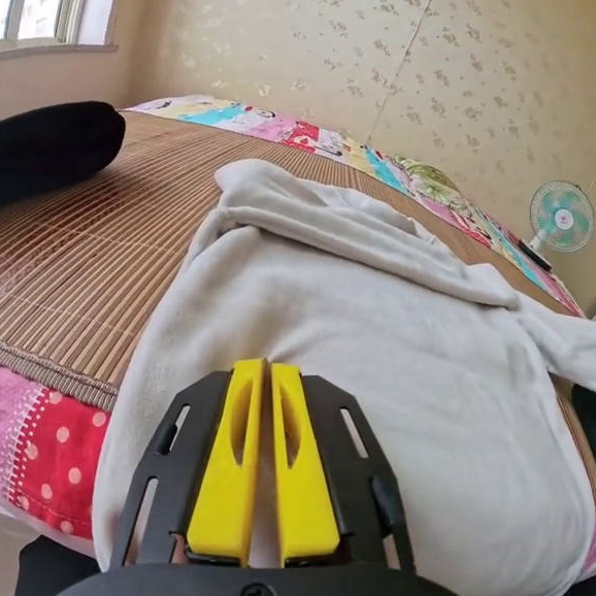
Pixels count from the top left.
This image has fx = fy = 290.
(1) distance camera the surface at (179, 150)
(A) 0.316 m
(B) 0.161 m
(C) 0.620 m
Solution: C
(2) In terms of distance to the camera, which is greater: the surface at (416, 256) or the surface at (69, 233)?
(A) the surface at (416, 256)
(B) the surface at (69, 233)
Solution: A
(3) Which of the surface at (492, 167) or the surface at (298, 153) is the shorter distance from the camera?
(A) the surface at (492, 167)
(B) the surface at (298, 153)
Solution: B
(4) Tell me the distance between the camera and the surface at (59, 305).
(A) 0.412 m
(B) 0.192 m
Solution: B
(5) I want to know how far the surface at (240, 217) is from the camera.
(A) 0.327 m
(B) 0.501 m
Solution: A
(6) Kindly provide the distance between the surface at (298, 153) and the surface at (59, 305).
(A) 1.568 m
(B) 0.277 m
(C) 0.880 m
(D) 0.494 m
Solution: C
